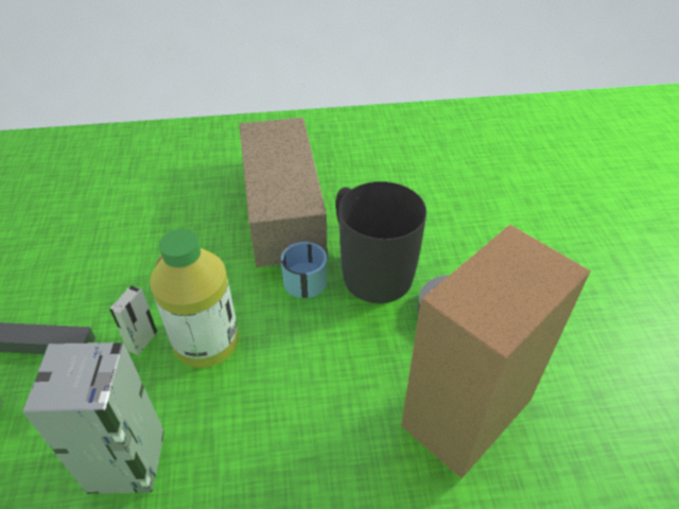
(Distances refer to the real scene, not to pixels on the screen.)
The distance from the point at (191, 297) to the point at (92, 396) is 11.8 cm.
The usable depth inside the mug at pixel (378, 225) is 8.9 cm.
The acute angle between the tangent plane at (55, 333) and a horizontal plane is 0 degrees.
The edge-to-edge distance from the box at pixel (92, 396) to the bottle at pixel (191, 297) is 6.4 cm.
